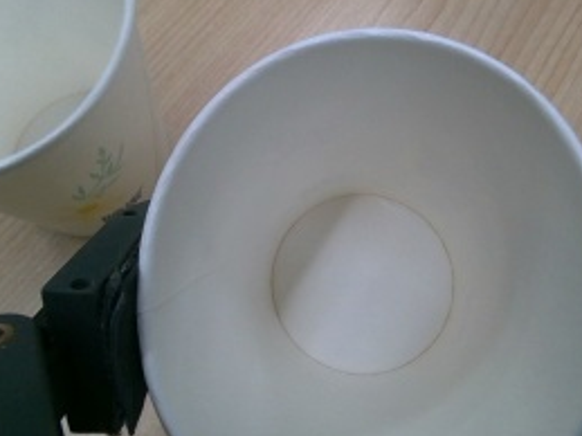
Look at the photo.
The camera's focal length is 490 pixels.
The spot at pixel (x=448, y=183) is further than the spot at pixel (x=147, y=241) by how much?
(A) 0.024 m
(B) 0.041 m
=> A
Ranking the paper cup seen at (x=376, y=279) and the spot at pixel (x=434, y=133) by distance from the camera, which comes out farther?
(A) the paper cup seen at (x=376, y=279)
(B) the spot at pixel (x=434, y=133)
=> A
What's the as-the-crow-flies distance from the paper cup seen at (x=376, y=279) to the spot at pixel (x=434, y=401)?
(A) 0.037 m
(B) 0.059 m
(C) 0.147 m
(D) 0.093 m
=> A
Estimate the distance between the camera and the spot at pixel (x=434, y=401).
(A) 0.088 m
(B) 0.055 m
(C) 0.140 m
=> A
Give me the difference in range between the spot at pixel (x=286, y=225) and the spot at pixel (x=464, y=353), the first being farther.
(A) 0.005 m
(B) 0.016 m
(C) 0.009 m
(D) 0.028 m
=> D
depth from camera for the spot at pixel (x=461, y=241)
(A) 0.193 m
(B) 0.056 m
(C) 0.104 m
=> C
